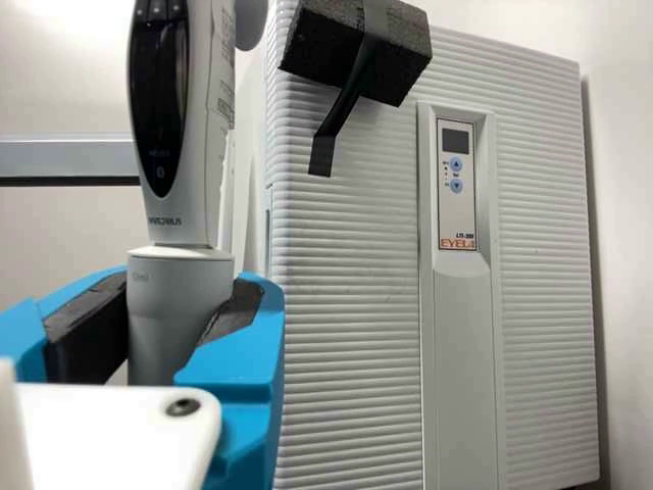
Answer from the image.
**Question:** Tell me which of the barrel at (172,112) and point (72,77) sits nearer to the lens.
**Answer:** The barrel at (172,112).

**Question:** Depth-wise, which is further back, point (582,374) or point (356,371)?
**Answer:** Point (582,374).

**Question:** What is the distance between the camera and point (69,44)? Roughly is fine.
**Answer:** Around 115 centimetres.

**Question:** how far away is point (286,124) from the barrel at (172,112)
Roughly is fine.
**Answer:** Around 26 centimetres.

**Question:** What is the depth value of point (300,235)? Roughly is fine.
**Answer:** Around 35 centimetres.

**Question:** Range to point (286,124)? Roughly is fine.
**Answer:** Around 36 centimetres.

**Question:** Point (368,348) is how far from the camera? Roughly is fine.
**Answer:** Around 36 centimetres.

